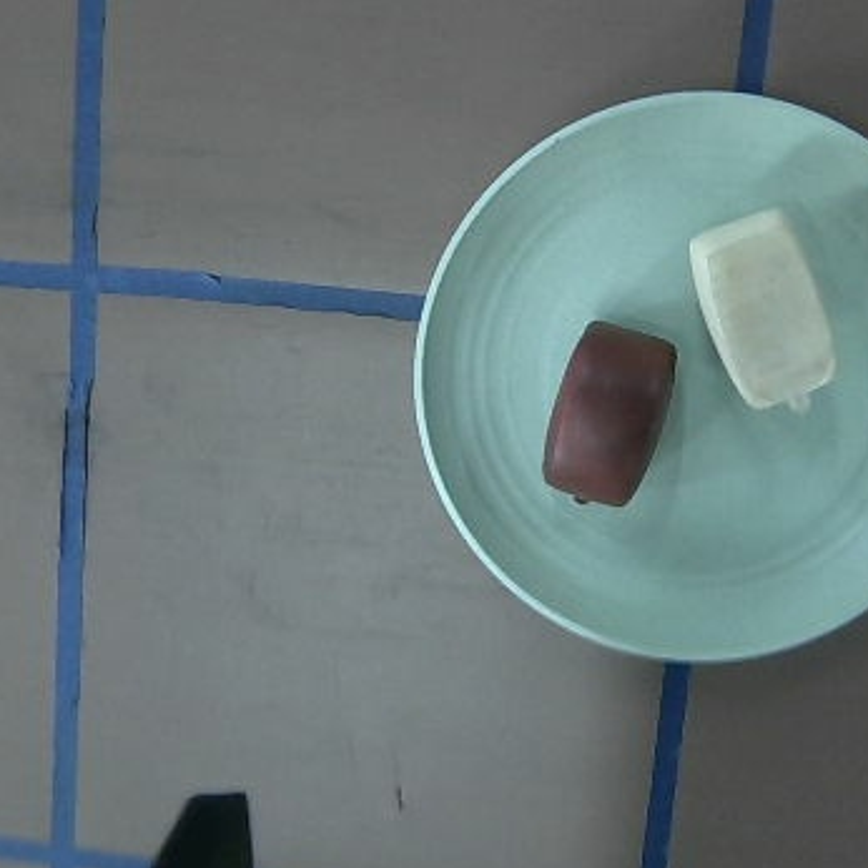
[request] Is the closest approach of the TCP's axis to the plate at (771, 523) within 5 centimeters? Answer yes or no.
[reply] No.
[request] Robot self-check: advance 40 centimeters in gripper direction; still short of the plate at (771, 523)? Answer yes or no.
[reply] No.
